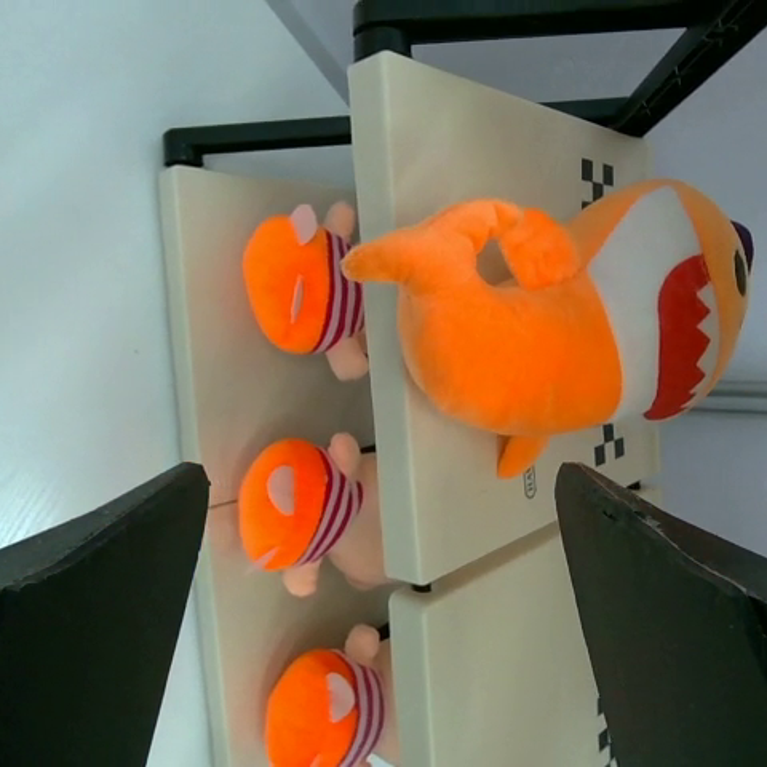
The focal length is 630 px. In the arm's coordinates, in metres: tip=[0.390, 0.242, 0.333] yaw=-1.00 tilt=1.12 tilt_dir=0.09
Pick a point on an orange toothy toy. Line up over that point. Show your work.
Orange toothy toy: at (558, 329)
Spot straight below the gripper: (29, 438)
Offset right in the picture ≈ 0.114 m
Offset up in the picture ≈ 0.048 m
Picture right, in the arm's axes = (cos(yaw), sin(yaw)) = (cos(-1.00), sin(-1.00)) = (0.540, -0.841)
Picture up, in the arm's axes = (-sin(yaw), cos(yaw)) = (0.841, 0.540)
Move = offset right · picture right + offset up · picture up = 0.114 · (0.540, -0.841) + 0.048 · (0.841, 0.540) = (0.102, -0.070) m
New position = tip + move = (0.390, 0.242) + (0.102, -0.070) = (0.492, 0.172) m
Length of the move = √(0.102² + (-0.070)²) = 0.124 m
Lined up before moving (within 0.02 m)? 0.124 ≥ 0.02, so no
